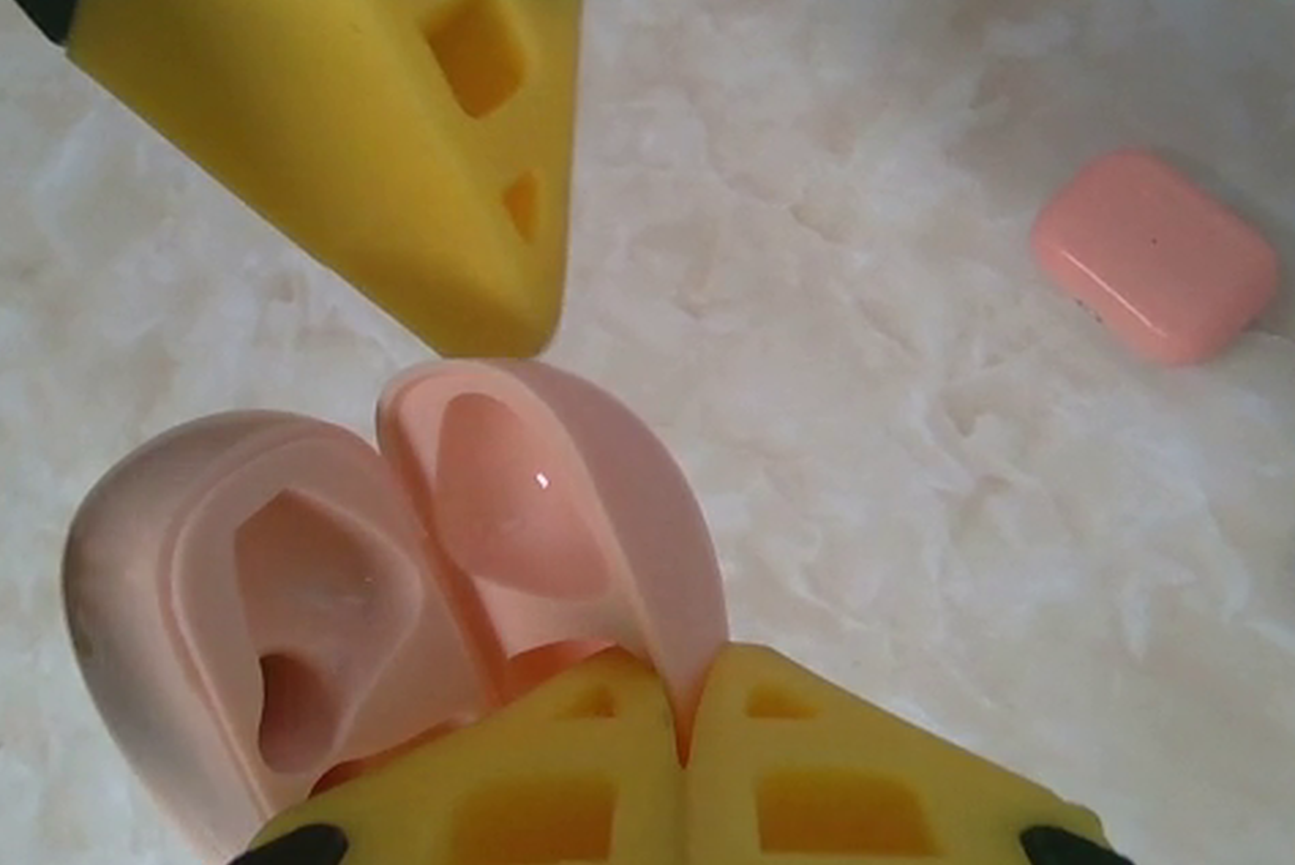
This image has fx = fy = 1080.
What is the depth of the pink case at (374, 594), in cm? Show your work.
Physical size ≈ 4.6 cm
Opposite edges: (85, 674), (695, 507)
Size in the image = √((695 − 85)² + (674 − 507)²) = 632 px
Distance from the camera = focal length × physical size ÷ size in the image = 1080 × 4.6 ÷ 632 = 7.9 cm
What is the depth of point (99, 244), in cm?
39.5
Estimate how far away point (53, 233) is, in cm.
40.2
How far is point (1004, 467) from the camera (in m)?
0.293
